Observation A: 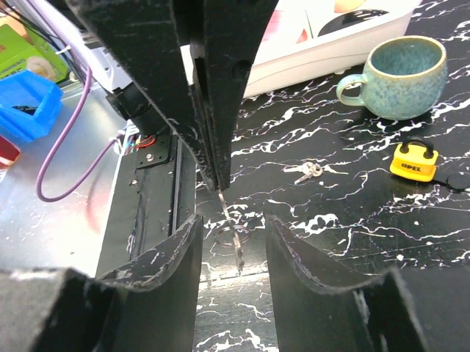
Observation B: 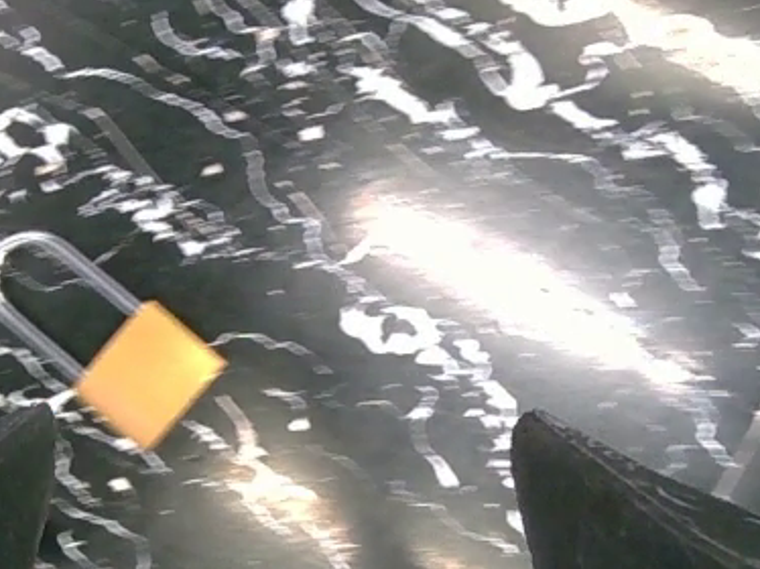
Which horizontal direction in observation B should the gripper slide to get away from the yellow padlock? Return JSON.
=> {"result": "right"}
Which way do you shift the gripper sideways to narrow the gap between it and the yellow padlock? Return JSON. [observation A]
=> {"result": "right"}
